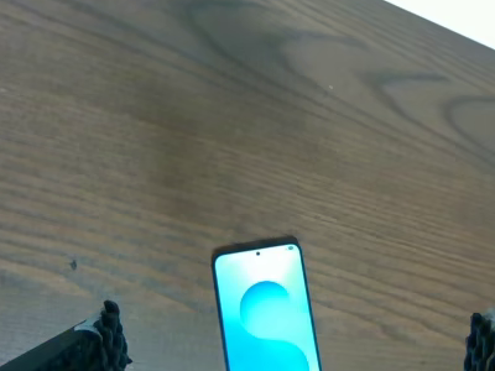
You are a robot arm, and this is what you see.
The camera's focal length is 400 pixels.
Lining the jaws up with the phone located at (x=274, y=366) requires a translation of 2.0 cm to the left and 18.3 cm down.
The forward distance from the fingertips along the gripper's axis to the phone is 15.3 cm.
